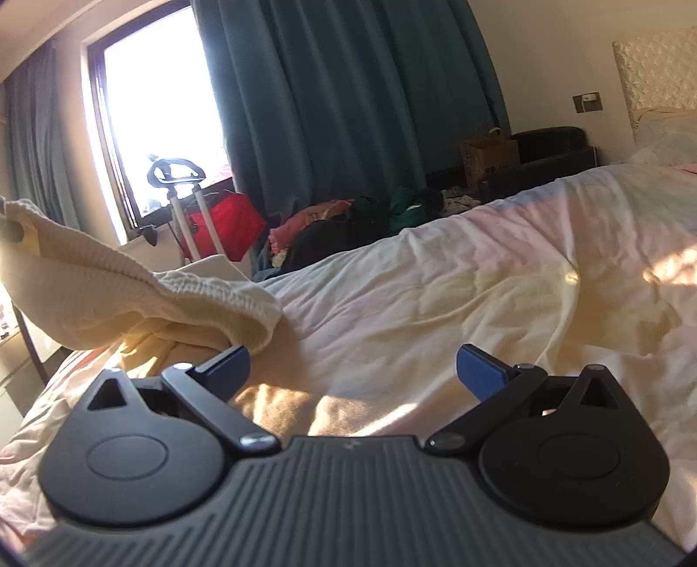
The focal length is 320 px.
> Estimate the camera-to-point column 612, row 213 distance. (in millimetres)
425
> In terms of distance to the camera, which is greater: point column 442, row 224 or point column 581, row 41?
point column 581, row 41
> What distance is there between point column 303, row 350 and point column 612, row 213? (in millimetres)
543
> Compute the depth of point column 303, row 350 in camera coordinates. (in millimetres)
363
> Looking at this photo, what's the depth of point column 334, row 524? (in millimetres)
38
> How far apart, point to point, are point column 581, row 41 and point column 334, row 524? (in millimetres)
1705
